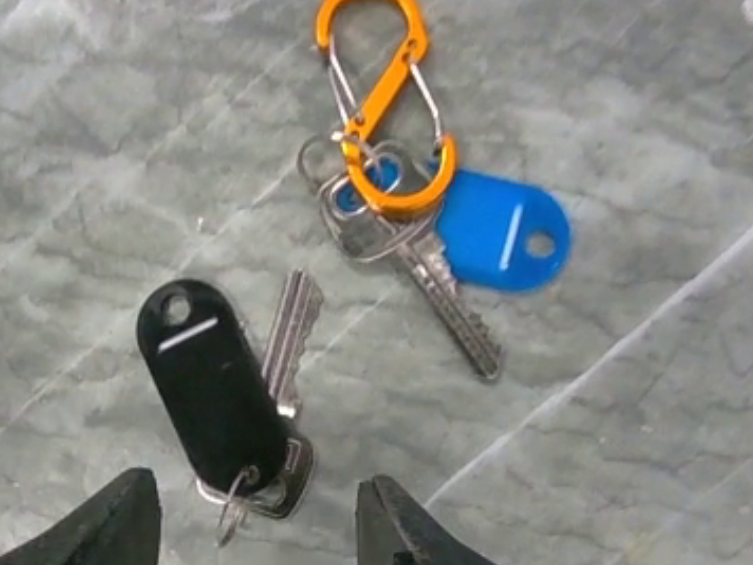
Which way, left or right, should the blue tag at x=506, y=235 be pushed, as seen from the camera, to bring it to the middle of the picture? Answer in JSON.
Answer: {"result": "left"}
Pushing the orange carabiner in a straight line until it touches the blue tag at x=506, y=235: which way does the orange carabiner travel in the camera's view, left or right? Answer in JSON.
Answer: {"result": "right"}
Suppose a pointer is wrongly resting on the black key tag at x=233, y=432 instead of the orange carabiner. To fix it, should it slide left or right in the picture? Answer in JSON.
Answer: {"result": "right"}
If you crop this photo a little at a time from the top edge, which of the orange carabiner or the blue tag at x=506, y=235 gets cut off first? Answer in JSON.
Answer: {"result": "the orange carabiner"}
